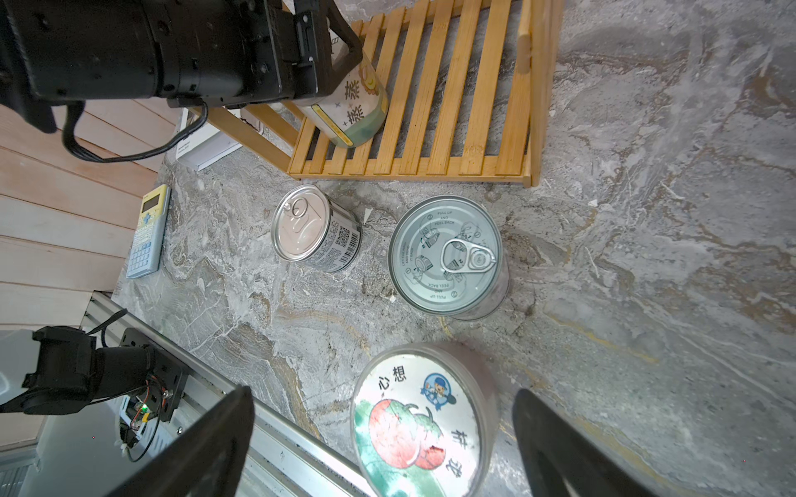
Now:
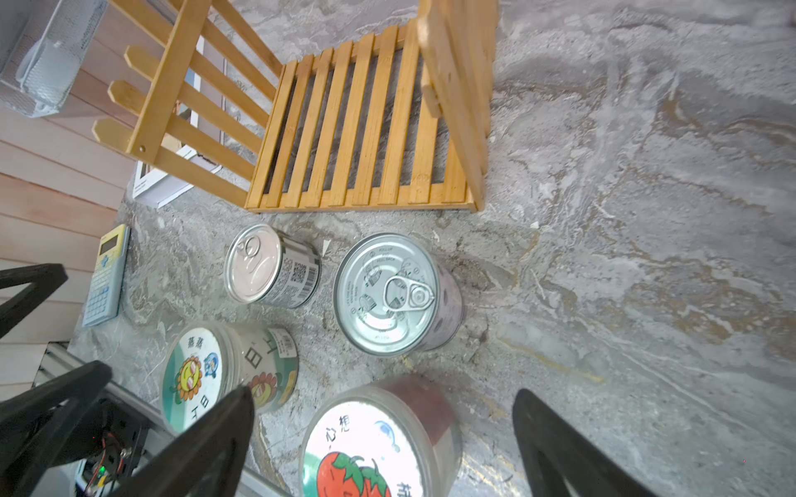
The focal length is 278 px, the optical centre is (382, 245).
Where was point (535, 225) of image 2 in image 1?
[593, 203]
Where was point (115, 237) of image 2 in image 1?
[156, 196]
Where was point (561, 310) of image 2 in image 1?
[616, 289]
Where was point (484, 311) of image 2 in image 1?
[532, 286]
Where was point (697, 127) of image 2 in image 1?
[790, 107]
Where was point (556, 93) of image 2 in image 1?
[627, 67]
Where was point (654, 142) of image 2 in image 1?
[737, 121]
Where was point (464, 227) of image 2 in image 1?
[515, 202]
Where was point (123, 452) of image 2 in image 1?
[165, 393]
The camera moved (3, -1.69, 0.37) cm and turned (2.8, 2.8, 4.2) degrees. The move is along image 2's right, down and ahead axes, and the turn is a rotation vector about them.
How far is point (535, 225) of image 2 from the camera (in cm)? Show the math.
In image 1: (593, 203)
Lens distortion: small
With the camera's turn undone = (593, 203) rotated by (-2.8, -2.8, -4.2) degrees = (568, 204)
Parallax in x = 568 - 535 = 33 px
Pixels from centre = 568 - 382 = 186 px
Depth = (focal length * move right - pixels from centre * move ahead) / parallax = (278 * 3 - 186 * 0.37) / 33 = (834 - 68.82) / 33 = 765.18 / 33 = 23.2 cm
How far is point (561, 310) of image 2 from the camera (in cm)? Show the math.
In image 1: (616, 289)
Lens distortion: small
With the camera's turn undone = (616, 289) rotated by (-2.8, -2.8, -4.2) degrees = (598, 285)
Parallax in x = 598 - 561 = 37 px
Pixels from centre = 598 - 382 = 216 px
Depth = (focal length * move right - pixels from centre * move ahead) / parallax = (278 * 3 - 216 * 0.37) / 37 = (834 - 79.92) / 37 = 754.08 / 37 = 20.4 cm
